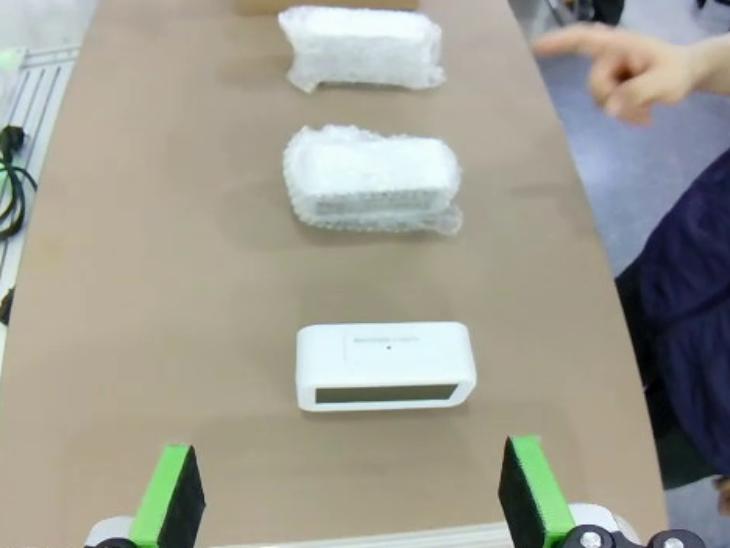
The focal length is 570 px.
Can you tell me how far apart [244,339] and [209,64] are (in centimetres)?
36.2

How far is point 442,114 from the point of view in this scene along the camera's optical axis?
24.79 inches

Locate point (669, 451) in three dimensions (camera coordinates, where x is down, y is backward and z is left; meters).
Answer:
(0.236, -0.669, -0.416)

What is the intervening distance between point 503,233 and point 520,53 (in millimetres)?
298

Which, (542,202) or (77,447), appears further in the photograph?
(542,202)

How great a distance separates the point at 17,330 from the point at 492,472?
44.7cm

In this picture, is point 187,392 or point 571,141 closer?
point 187,392

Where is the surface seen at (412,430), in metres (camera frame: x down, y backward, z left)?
(0.128, -0.456, -0.040)

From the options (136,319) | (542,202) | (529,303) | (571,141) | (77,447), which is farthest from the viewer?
(571,141)

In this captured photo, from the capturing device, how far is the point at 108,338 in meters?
0.47

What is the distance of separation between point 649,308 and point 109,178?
635 mm

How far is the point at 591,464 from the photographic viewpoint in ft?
1.48

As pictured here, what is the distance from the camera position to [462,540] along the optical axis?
1.067 ft

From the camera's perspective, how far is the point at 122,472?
41.5 centimetres

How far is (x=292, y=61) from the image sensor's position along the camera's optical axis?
65.3 cm

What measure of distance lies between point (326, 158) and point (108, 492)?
33.6cm

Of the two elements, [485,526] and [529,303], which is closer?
[485,526]

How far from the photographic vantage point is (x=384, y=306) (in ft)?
1.67

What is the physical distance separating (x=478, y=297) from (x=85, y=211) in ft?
1.31

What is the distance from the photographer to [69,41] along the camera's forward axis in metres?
1.78

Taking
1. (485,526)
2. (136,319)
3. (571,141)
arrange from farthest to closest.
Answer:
(571,141) → (136,319) → (485,526)

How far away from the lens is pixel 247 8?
684mm

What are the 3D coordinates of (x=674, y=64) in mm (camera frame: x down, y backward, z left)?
(-188, -432, -277)
